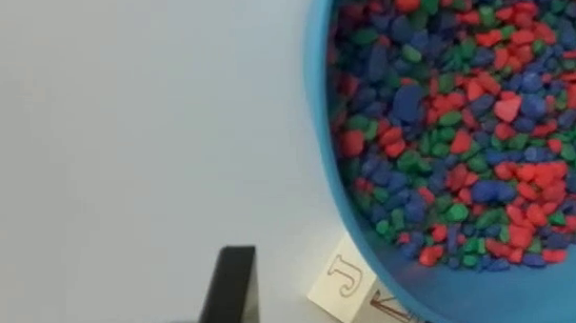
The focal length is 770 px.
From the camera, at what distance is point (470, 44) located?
249 mm

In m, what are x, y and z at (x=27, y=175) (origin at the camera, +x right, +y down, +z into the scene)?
(-0.076, 0.004, 0.230)

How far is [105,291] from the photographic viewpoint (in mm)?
247

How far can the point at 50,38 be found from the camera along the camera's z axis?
22.5cm

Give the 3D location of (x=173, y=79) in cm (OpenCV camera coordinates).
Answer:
(-3.6, -2.6, 24.3)

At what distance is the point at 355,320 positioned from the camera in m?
0.265

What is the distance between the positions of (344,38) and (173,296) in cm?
10.2

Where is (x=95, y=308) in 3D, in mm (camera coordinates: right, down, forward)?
(-61, 47, 246)

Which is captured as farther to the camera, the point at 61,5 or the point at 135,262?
the point at 135,262

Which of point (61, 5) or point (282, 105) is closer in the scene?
point (61, 5)

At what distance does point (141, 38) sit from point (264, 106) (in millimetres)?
47

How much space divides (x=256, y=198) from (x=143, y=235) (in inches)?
1.57

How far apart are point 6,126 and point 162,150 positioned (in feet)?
0.152

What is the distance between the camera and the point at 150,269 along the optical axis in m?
0.252

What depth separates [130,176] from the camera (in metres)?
0.243

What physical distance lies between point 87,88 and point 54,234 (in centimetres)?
4.5

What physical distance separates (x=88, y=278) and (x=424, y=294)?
10.4 cm

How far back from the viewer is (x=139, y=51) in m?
0.237

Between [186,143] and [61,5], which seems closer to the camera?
[61,5]

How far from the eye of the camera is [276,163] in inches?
10.41

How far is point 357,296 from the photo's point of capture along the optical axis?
26.8 centimetres
